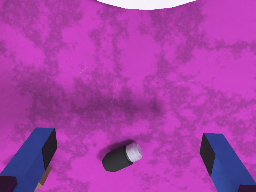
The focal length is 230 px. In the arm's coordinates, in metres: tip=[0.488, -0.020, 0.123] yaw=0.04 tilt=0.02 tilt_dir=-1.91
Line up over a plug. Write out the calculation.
Plug: at (122, 157)
Going straight down, the gripper lands at: (130, 103)
Gap right in the picture ≈ -0.006 m
Gap up in the picture ≈ -0.052 m
Picture right, in the arm's axes = (cos(yaw), sin(yaw)) = (cos(0.04), sin(0.04)) = (0.999, 0.040)
Picture up, in the arm's axes = (-sin(yaw), cos(yaw)) = (-0.040, 0.999)
Move = gap right × picture right + gap up × picture up = -0.006 × (0.999, 0.040) + (-0.052) × (-0.040, 0.999) = (-0.004, -0.052) m
New position = tip + move = (0.488, -0.020) + (-0.004, -0.052) = (0.484, -0.072) m
Length of the move = √((-0.004)² + (-0.052)²) = 0.052 m
Lined up before moving (within 0.02 m)? 0.052 ≥ 0.02, so no
